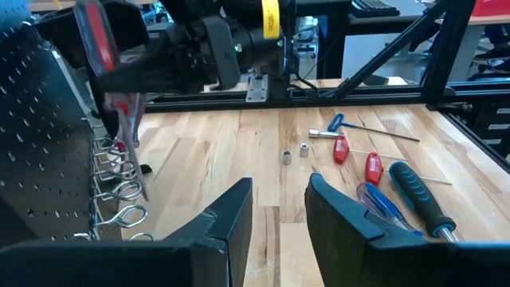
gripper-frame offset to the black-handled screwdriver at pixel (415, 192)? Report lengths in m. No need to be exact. 0.20 m to the right, then 0.12 m down, then 0.21 m forward
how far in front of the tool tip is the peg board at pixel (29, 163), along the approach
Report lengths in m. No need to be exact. 0.06 m
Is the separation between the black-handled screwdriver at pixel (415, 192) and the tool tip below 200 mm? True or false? False
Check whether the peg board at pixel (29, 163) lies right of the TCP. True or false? False
